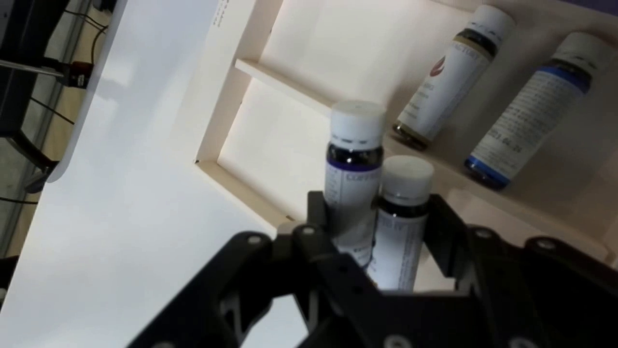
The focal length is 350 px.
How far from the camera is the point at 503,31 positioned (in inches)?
7.13

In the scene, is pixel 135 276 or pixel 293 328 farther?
pixel 135 276

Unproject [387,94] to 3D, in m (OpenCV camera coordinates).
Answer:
(0.049, -0.052, 0.226)

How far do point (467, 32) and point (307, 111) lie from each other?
0.365 feet

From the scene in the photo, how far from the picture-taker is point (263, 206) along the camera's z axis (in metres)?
0.264

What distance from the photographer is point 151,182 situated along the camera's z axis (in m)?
0.341

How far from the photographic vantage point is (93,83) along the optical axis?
1.286 ft

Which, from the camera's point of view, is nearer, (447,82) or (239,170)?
(447,82)

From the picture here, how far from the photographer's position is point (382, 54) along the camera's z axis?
0.227 m

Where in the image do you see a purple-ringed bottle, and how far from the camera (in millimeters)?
(351, 194), 142 millimeters

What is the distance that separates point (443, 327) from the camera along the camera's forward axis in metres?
0.085

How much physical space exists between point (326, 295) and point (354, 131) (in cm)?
6.6

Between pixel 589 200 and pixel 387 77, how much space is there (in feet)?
0.414

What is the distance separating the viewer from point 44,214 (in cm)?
44.1

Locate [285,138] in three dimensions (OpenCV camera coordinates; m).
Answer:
(-0.019, -0.028, 0.261)

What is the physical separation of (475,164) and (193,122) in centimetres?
20.2

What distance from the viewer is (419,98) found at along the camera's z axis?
19.7cm

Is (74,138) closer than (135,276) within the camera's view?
No
